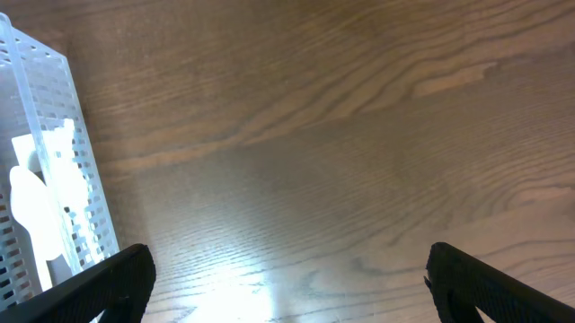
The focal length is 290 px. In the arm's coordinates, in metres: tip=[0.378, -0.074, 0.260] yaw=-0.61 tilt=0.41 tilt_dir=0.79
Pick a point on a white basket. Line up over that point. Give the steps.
White basket: pixel (40, 112)
Spot straight below the gripper: (269, 182)
Error right in the picture ≈ -0.222 m
Error up in the picture ≈ 0.074 m
Picture right, in the arm's axes = (cos(yaw), sin(yaw)) = (cos(-0.61), sin(-0.61)) = (0.820, -0.573)
Picture up, in the arm's axes = (-sin(yaw), cos(yaw)) = (0.573, 0.820)
Move = error right × picture right + error up × picture up = -0.222 × (0.820, -0.573) + 0.074 × (0.573, 0.820) = (-0.140, 0.188) m
New position = tip + move = (0.378, -0.074) + (-0.140, 0.188) = (0.238, 0.114) m
Distance to move = √((-0.140)² + 0.188²) = 0.234 m
Lined up before the move (within 0.02 m)? 0.234 ≥ 0.02, so no
